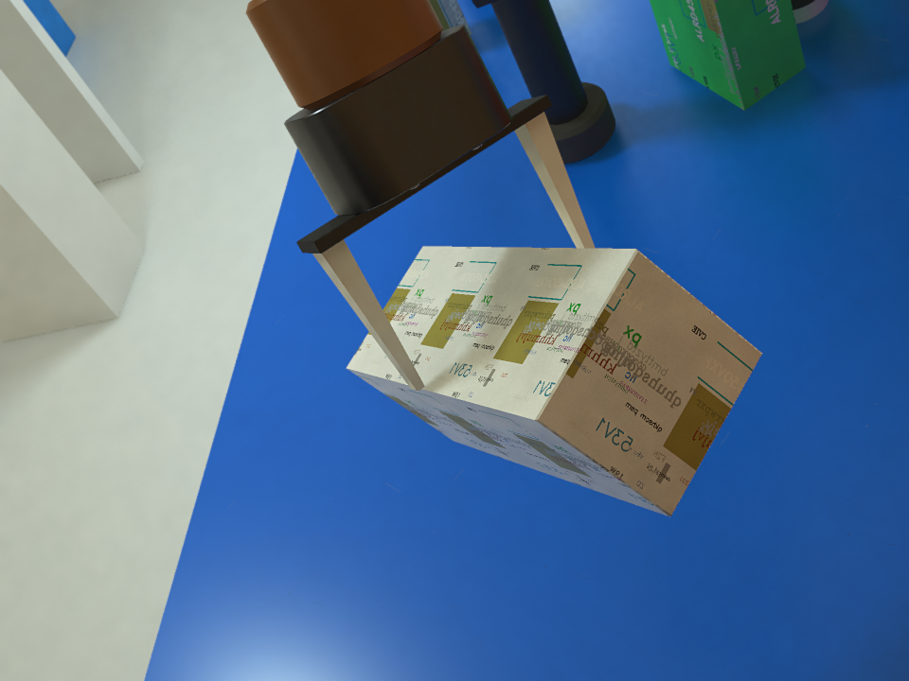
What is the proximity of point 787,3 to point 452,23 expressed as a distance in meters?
0.374

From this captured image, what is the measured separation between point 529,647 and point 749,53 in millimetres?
523

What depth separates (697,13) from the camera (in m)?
0.997

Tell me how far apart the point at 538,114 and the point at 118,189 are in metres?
2.556

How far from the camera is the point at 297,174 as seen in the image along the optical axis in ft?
4.042

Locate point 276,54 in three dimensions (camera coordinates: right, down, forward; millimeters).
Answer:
(-73, -118, 502)

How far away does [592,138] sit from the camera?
105.9 cm

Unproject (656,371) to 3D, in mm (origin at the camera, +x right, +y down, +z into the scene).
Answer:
(79, 12, 474)

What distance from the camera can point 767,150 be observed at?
99.4 centimetres

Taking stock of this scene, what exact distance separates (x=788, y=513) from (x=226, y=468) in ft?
1.498

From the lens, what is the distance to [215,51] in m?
3.206

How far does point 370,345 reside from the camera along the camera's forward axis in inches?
24.68

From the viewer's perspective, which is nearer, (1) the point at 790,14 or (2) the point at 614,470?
(2) the point at 614,470

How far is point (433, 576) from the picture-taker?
33.44 inches

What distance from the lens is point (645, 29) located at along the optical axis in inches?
45.82

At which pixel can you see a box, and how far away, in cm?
(564, 364), 45.9 cm

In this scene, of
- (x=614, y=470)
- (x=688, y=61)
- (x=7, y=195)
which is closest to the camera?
(x=614, y=470)

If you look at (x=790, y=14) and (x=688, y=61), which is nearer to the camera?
(x=790, y=14)
